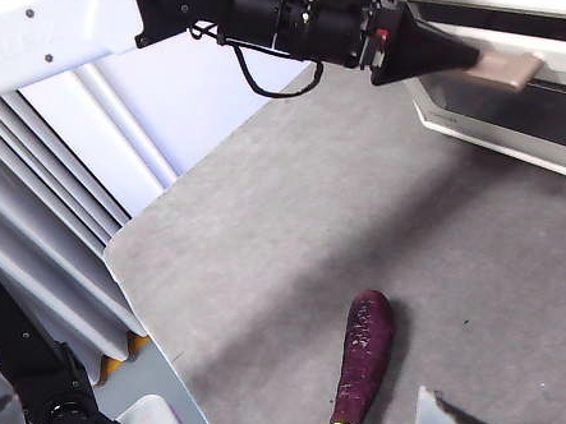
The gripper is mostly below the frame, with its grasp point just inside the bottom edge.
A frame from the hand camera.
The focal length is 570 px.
Prompt: Tell me which way, left or right, the TCP should go for the eggplant at (368, 333).
Response: Right

Prompt: Tell me whether the jaws would still fall short of the eggplant at (368, 333) once pushed 20cm along their axis.
Response: Yes

